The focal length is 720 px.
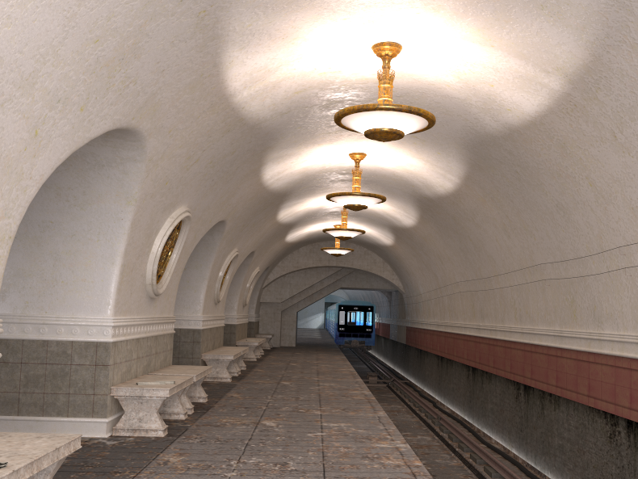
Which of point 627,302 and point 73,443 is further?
point 627,302

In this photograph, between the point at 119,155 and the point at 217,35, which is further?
the point at 119,155

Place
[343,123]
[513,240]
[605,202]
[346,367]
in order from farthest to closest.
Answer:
[346,367] → [513,240] → [605,202] → [343,123]

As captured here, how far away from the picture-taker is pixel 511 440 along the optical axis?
12.5 metres

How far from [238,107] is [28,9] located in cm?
399

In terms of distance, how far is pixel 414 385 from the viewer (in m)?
24.2

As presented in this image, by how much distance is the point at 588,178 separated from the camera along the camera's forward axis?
25.2ft

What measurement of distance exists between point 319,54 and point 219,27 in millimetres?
1678

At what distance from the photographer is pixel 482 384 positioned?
1485cm

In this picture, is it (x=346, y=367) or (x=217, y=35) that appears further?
(x=346, y=367)

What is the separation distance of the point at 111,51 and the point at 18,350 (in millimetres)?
3917

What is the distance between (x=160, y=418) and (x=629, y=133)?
215 inches

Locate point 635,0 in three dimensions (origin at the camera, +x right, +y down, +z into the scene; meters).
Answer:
(2.21, -1.67, 4.96)

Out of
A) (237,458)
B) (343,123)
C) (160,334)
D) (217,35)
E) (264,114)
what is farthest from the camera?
(160,334)

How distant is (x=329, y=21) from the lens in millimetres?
6441

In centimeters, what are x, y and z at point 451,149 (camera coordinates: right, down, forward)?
(191, -129, 1024)

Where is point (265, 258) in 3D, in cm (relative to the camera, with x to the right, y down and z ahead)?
(-159, 56, 2136)

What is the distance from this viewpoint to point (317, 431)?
8085mm

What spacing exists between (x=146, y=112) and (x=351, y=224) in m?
15.2

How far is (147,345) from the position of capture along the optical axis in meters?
9.14

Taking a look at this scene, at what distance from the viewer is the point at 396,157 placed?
1187cm

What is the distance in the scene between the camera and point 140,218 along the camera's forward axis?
773cm

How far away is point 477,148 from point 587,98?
10.1ft
